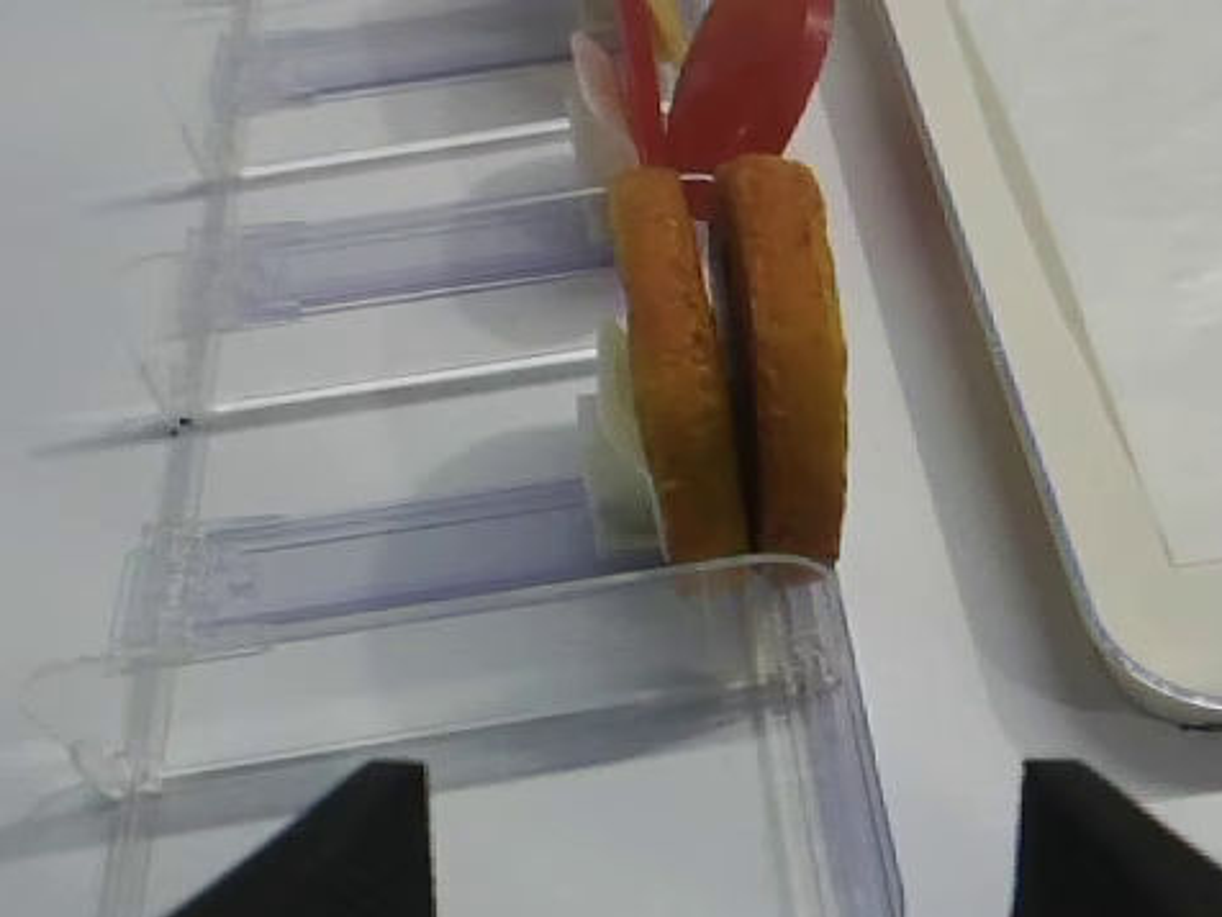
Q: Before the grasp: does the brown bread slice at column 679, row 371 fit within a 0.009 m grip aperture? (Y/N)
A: N
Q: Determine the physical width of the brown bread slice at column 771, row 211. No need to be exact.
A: approximately 0.02 m
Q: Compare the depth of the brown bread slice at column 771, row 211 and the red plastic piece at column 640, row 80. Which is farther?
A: the red plastic piece
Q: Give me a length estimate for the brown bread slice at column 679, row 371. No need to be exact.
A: approximately 0.08 m
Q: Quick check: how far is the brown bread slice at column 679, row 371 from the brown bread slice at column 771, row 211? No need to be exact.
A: approximately 0.04 m
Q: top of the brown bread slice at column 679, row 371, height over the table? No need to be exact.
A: approximately 0.10 m
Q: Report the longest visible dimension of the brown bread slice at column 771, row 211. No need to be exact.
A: approximately 0.08 m
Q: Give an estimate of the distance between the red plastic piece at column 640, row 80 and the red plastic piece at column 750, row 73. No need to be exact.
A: approximately 0.03 m
